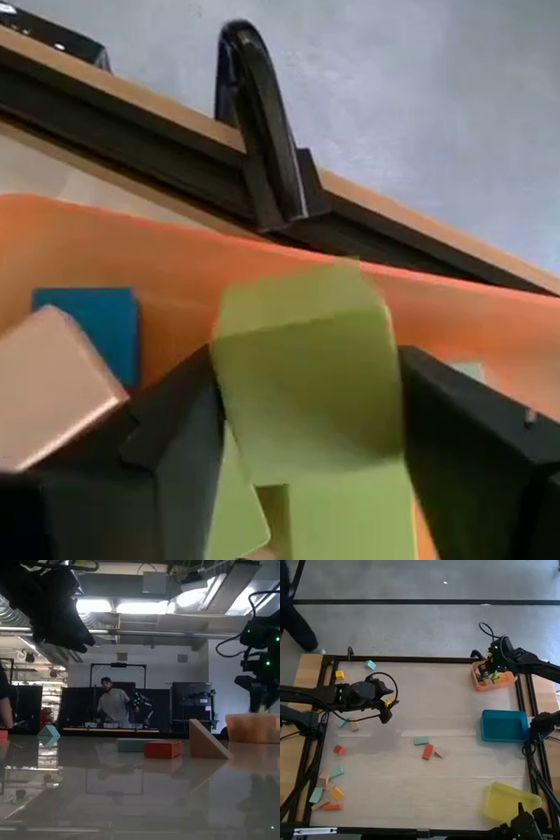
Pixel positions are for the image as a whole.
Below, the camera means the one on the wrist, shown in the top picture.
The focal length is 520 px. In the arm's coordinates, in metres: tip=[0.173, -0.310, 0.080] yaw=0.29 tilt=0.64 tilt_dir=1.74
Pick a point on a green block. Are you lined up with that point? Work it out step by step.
Green block: pixel (305, 374)
Going straight down, the gripper lands at: (305, 371)
Gap right in the image ≈ -0.003 m
Gap up in the image ≈ -0.002 m
Image right, in the arm's axes = (cos(yaw), sin(yaw)) = (cos(0.29), sin(0.29)) = (0.958, 0.286)
Image up, in the arm's axes = (-sin(yaw), cos(yaw)) = (-0.286, 0.958)
Move = gap right · image right + gap up · image up = -0.003 · (0.958, 0.286) + (-0.002) · (-0.286, 0.958) = (-0.002, -0.003) m
Target = tip + move = (0.173, -0.310) + (-0.002, -0.003) = (0.171, -0.313) m
Length of the move = √((-0.002)² + (-0.003)²) = 0.004 m
Lined up (within 0.02 m)? 0.004 < 0.02, so yes
